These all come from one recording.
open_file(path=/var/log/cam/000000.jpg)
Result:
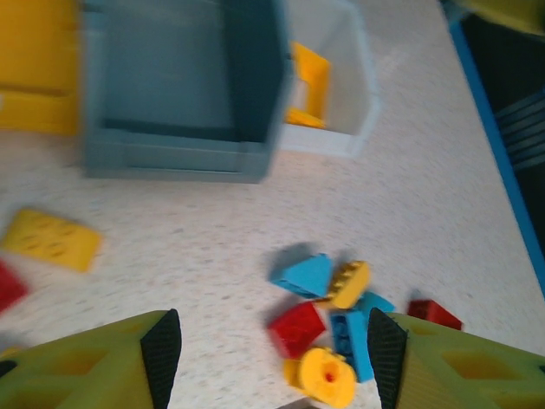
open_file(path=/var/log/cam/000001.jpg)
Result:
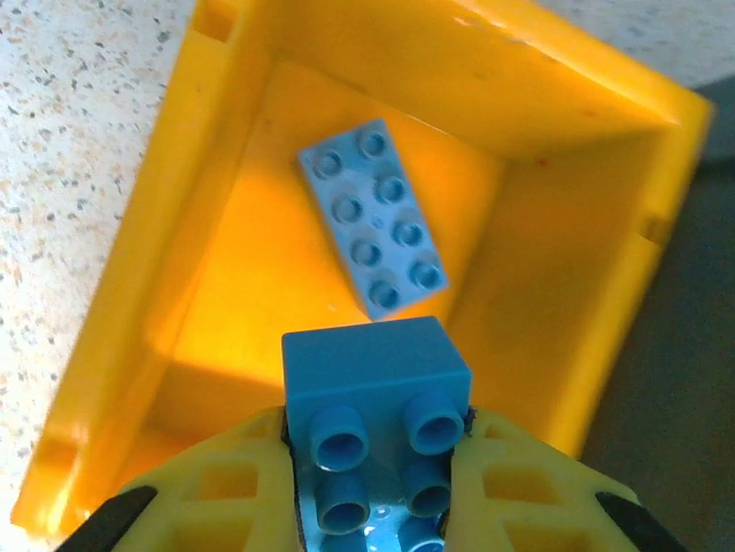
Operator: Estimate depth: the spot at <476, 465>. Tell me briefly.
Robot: The camera depth at the spot at <476, 465> is 69 mm.
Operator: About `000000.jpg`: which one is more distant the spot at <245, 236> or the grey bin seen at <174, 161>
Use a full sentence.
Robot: Given the spot at <245, 236> and the grey bin seen at <174, 161>, the farther one from the lens is the spot at <245, 236>.
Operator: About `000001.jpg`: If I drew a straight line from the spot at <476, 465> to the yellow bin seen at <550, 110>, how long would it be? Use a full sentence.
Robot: Between the spot at <476, 465> and the yellow bin seen at <550, 110>, the distance is 99 mm.
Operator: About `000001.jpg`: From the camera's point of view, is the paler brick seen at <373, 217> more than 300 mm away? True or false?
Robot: false
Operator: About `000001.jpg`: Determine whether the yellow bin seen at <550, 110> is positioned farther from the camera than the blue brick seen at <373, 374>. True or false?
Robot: true
